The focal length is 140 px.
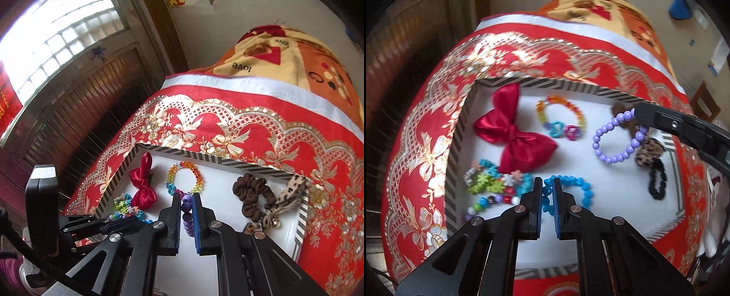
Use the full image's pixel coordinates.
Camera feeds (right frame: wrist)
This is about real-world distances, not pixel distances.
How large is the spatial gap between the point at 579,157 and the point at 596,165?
25mm

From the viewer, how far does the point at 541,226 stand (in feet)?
0.454

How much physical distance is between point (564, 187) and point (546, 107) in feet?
0.374

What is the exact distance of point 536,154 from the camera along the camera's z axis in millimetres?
143

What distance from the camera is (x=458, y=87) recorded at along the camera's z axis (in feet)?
0.636

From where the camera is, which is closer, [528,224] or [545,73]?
[528,224]

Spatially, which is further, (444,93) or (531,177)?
(444,93)

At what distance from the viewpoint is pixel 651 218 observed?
158mm

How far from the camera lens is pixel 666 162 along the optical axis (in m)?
0.190

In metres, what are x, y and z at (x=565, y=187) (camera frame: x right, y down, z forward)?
(0.023, 0.045, 0.159)

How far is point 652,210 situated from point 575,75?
0.918 feet

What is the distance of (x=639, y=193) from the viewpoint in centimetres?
17.0

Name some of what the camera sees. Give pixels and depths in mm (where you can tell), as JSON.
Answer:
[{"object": "purple bead bracelet", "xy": [614, 141]}, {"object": "red bow", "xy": [511, 134], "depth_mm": 151}, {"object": "leopard-print scrunchie", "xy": [648, 152], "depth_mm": 161}, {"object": "blue bead bracelet", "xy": [584, 187]}, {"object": "shallow tray", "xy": [538, 81], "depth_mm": 176}, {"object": "rainbow bead bracelet", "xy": [561, 116]}]

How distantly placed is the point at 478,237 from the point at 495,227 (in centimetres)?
1.4

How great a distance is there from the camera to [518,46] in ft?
0.744

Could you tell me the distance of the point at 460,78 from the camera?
0.202 metres

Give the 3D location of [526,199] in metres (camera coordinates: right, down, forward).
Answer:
(-0.015, 0.036, 0.096)

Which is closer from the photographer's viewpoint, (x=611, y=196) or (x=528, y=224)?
(x=528, y=224)
